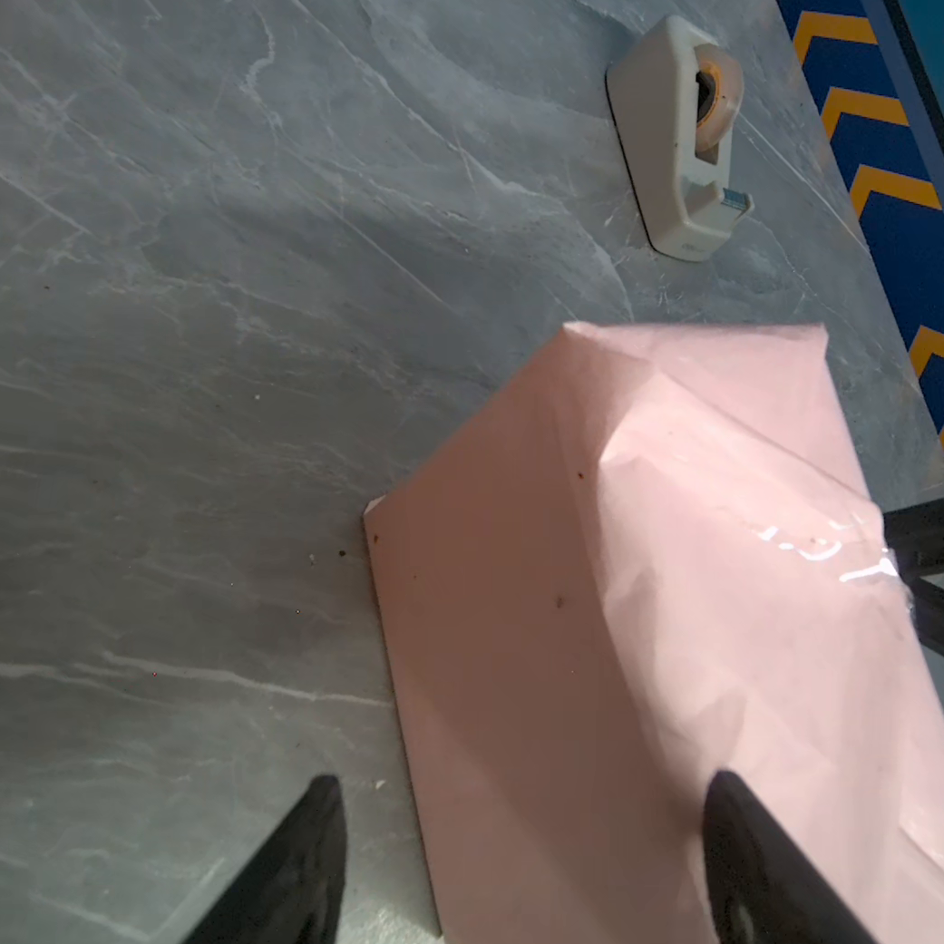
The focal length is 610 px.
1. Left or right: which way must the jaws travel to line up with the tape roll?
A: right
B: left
A: right
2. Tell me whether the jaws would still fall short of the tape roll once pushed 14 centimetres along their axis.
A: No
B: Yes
B: Yes
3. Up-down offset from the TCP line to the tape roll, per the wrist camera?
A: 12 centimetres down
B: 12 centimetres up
B: 12 centimetres up
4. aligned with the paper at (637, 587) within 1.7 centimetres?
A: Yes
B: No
B: No
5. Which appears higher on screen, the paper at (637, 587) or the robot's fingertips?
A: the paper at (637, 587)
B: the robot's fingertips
A: the paper at (637, 587)
